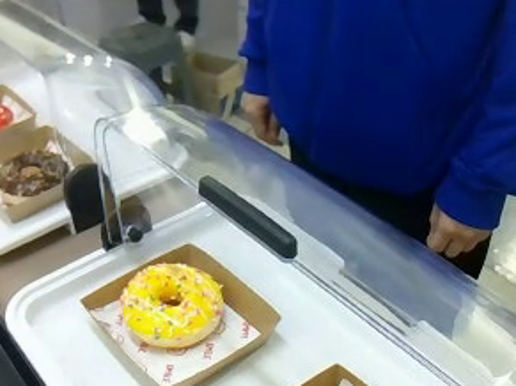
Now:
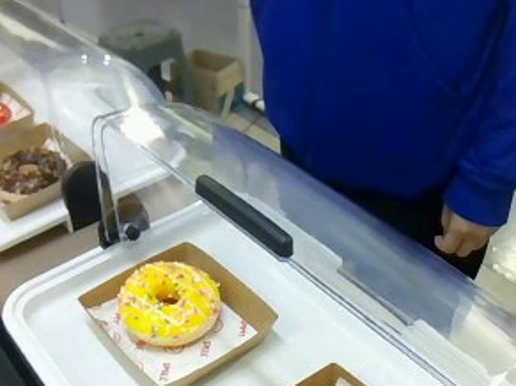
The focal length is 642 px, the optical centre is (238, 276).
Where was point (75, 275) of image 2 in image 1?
[78, 277]
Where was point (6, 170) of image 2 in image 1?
[8, 173]
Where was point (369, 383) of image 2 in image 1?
[373, 384]
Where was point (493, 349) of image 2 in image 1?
[497, 350]
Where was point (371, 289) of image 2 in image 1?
[375, 290]
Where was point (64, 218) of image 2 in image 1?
[67, 220]
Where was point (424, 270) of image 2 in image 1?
[427, 270]
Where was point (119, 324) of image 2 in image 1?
[122, 326]
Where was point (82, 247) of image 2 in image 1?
[85, 249]
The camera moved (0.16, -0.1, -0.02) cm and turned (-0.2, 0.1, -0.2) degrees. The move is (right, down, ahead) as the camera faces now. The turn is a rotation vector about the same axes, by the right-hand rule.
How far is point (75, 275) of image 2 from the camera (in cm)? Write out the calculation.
Same point in image 1: (78, 277)
Lens distortion: small
With the camera's turn undone = (78, 277) rotated by (0.2, -0.1, 0.2) degrees = (77, 274)
Shift in x = 77 - 75 = 2 px, too small to triangulate
Depth by eye ≈ 63.1 cm
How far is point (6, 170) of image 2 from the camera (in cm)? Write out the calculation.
Same point in image 1: (8, 173)
Lens distortion: too large to triangulate
Depth by eye ≈ 75.7 cm
